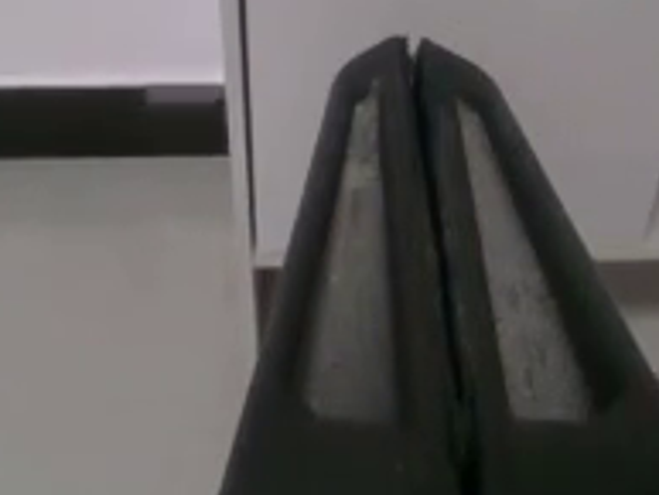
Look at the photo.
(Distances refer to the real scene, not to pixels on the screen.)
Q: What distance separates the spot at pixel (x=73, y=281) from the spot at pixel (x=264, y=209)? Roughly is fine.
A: around 229 mm
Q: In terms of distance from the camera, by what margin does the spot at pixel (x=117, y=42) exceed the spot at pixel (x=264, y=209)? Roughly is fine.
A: around 195 mm
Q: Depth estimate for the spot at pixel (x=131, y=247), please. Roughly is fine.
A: around 778 mm
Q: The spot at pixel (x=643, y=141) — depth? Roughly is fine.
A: around 574 mm
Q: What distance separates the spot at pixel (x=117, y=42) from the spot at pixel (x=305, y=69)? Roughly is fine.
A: around 299 mm
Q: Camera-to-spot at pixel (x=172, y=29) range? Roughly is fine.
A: around 774 mm
